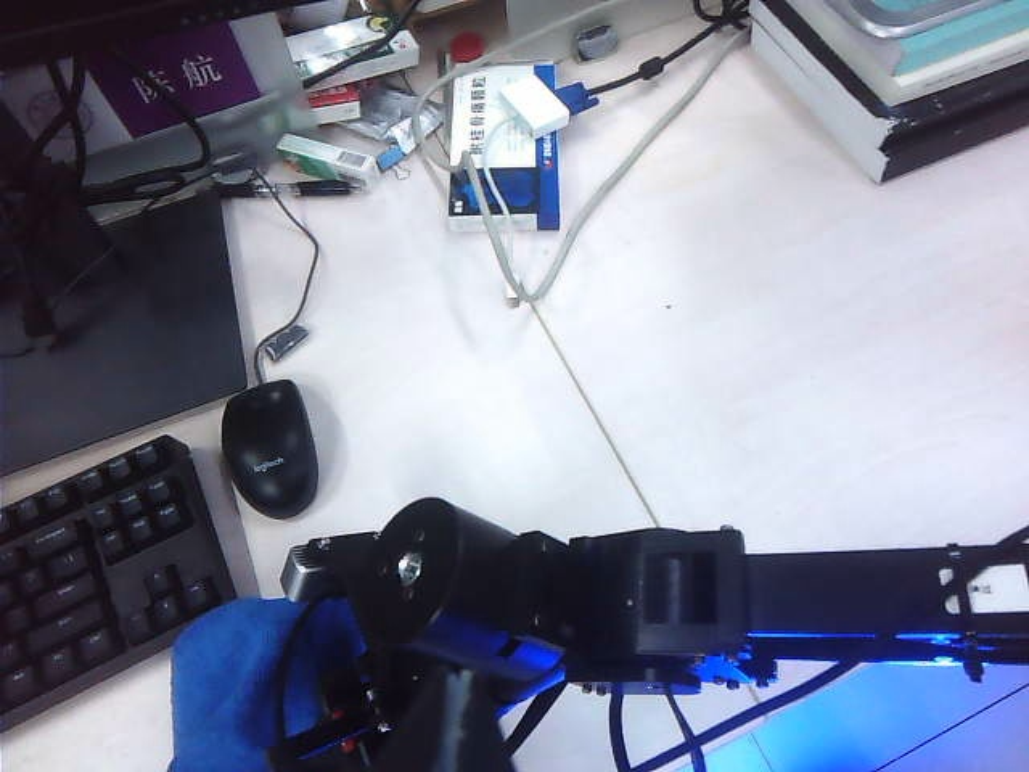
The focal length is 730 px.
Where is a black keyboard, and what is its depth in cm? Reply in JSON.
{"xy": [113, 558], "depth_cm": 48.5}
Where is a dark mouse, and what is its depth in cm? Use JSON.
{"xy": [266, 427], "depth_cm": 52.8}
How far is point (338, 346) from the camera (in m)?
0.598
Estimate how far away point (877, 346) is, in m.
0.569
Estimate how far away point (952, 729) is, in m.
1.113
